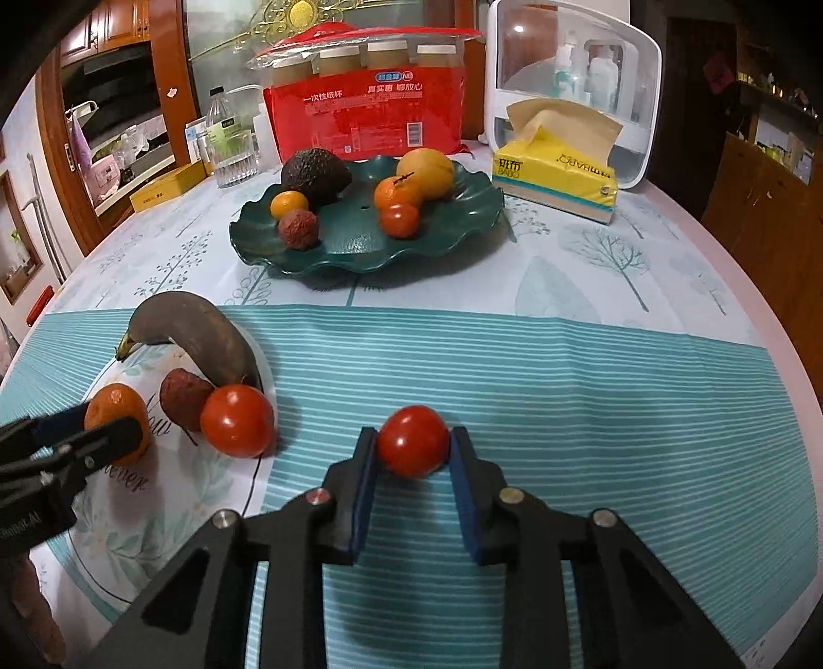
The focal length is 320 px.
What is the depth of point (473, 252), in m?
0.224
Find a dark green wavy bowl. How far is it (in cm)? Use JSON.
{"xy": [353, 240], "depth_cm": 23.0}
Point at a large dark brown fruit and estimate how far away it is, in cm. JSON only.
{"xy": [184, 393], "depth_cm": 11.8}
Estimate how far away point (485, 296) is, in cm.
19.1
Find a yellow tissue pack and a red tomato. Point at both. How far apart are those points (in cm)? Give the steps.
Yellow tissue pack: pixel (553, 163), depth ≈ 25.0 cm
Red tomato: pixel (412, 442), depth ≈ 11.0 cm
Offset in the image plane ≈ 26.2 cm
Depth offset = 25.0 − 11.0 = 14.0 cm
Distance = √(offset in the image plane² + depth offset²) = √(26.2² + 14.0²) = 29.7 cm
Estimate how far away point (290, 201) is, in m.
0.241
